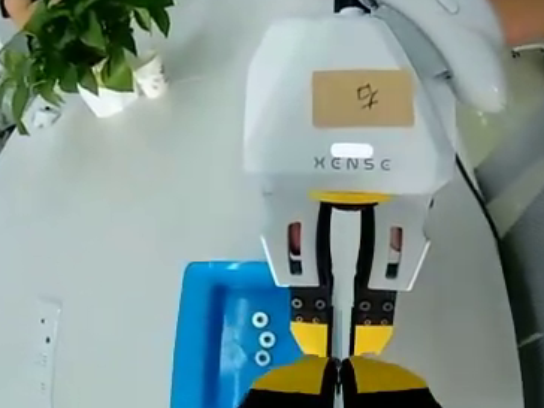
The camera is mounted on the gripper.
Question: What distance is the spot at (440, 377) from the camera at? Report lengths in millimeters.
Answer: 230 millimeters

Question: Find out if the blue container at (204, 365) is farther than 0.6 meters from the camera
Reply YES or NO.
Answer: NO

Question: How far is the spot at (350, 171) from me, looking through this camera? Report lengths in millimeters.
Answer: 74 millimeters

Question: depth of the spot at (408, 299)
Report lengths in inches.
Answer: 11.0 inches

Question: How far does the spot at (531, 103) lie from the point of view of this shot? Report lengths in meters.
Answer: 1.284 meters

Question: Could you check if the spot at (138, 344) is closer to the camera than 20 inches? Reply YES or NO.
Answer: YES

